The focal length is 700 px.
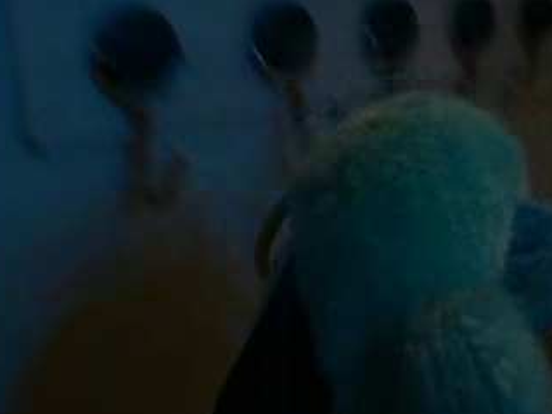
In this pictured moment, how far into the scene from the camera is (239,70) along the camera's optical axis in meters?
0.198

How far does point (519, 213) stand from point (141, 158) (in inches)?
4.87

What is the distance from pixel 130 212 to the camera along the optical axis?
7.23 inches

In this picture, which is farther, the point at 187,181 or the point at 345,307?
the point at 187,181

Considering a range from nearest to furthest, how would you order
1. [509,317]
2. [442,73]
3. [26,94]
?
[509,317] → [26,94] → [442,73]

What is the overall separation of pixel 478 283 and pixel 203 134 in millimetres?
134

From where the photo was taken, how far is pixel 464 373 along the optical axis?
0.061 metres

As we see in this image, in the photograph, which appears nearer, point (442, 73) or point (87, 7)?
point (87, 7)

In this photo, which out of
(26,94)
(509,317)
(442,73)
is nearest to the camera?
(509,317)

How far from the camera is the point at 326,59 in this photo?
0.219 meters

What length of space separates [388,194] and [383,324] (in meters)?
0.013

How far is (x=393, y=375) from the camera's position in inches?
2.55

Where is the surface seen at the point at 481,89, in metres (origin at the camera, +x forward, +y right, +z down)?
(0.269, 0.082, -0.047)

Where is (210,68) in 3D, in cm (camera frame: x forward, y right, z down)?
(19.1, -1.8, -3.8)

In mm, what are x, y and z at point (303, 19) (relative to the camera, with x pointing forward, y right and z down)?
(210, 9, -58)

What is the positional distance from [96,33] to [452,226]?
12.5 centimetres

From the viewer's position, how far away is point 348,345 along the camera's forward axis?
0.068m

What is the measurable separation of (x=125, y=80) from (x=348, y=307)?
123mm

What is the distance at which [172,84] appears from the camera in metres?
0.184

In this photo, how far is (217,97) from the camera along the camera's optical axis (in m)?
0.194

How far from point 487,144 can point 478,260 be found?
14mm

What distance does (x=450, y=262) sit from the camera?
67mm

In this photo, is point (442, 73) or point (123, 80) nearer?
point (123, 80)
